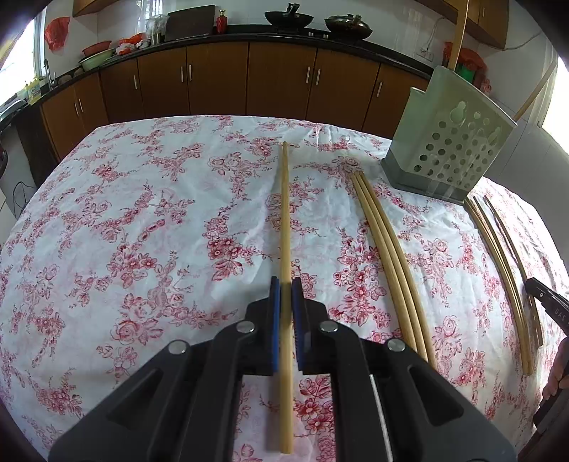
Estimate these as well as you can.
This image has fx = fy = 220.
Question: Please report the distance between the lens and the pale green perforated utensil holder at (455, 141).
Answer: I'd estimate 15.8 centimetres.

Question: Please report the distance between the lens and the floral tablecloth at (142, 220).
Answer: I'd estimate 15.1 centimetres.

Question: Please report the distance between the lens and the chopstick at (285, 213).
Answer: I'd estimate 16.9 centimetres.

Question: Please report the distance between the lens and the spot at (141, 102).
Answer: I'd estimate 108.5 centimetres.

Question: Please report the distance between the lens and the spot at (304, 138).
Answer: I'd estimate 25.8 centimetres.

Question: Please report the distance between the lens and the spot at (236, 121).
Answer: I'd estimate 27.5 centimetres.

